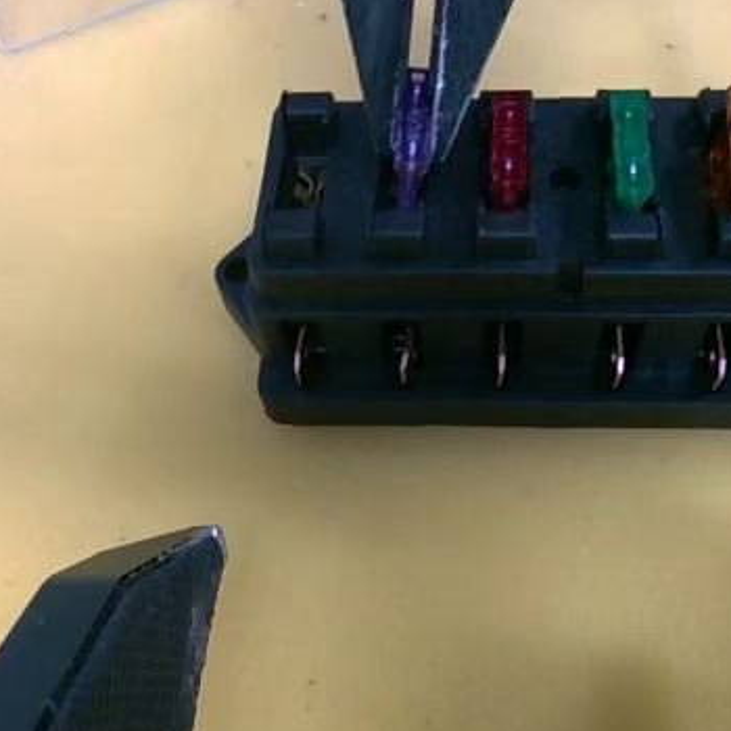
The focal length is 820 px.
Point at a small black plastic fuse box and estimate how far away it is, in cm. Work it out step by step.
Pixel: (684, 312)
Opposite edges: (561, 99), (561, 425)
Size in pixels = 425 − 99 = 326 px
True size ≈ 4.9 cm
Depth = focal length × true size ÷ size in pixels = 820 × 4.9 ÷ 326 = 12.3 cm
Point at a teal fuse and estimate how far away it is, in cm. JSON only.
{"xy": [631, 105], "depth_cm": 11.5}
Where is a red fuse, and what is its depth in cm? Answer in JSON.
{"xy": [512, 105], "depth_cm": 11.4}
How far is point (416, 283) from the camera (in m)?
0.112
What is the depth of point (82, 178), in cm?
16.1
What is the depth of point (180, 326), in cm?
14.4
